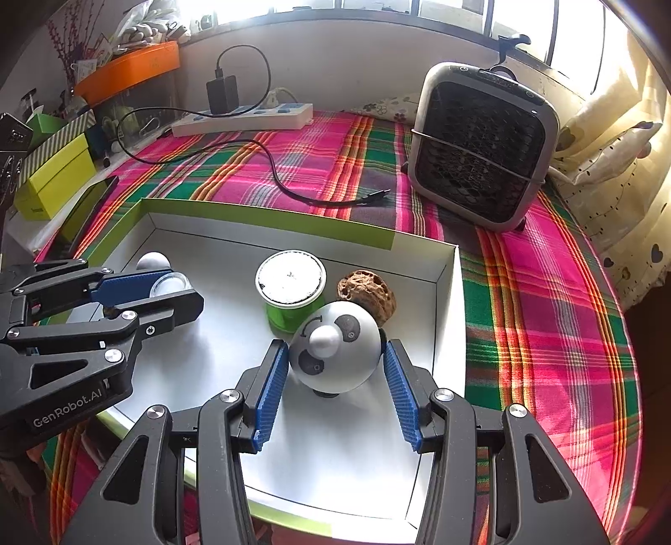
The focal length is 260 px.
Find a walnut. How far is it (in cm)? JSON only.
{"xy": [369, 294], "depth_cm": 12.3}
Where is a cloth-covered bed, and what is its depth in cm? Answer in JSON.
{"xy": [545, 294], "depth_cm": 16.0}
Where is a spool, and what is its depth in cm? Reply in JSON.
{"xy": [290, 285], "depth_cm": 11.8}
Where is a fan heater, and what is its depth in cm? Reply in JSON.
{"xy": [482, 147], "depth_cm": 15.1}
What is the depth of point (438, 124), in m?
0.162
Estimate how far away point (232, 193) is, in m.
0.215
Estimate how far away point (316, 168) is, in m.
0.250
